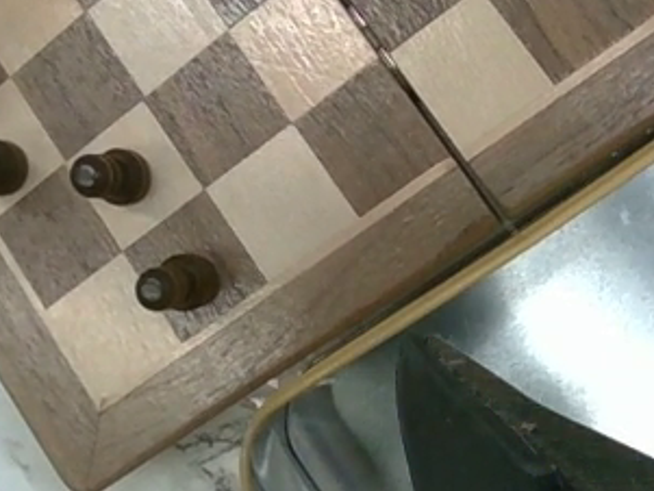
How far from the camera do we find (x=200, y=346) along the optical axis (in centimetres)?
25.8

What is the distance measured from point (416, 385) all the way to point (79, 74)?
6.33 inches

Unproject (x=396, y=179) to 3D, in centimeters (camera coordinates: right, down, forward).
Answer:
(1.7, -1.7, 24.5)

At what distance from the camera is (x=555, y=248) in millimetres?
258

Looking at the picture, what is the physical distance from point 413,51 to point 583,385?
99 millimetres

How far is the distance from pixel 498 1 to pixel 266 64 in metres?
0.060

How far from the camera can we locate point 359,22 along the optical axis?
0.245 m

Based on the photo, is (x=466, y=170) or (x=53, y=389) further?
(x=53, y=389)

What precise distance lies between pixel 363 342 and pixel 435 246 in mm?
37

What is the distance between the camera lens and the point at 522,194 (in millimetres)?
240

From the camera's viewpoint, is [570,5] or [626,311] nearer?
[570,5]

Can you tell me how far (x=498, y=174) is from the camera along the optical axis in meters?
0.240

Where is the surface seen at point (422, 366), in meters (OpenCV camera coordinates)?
(0.013, 0.017, 0.136)

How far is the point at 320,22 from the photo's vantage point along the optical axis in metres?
0.247

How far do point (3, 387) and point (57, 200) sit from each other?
7.4 centimetres

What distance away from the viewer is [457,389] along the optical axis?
119 millimetres

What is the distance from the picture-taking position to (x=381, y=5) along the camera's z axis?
0.799 ft

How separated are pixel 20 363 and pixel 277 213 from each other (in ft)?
0.294

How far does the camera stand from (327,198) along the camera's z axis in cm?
24.9

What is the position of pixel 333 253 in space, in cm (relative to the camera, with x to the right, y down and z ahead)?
(0.1, 0.2, 24.9)
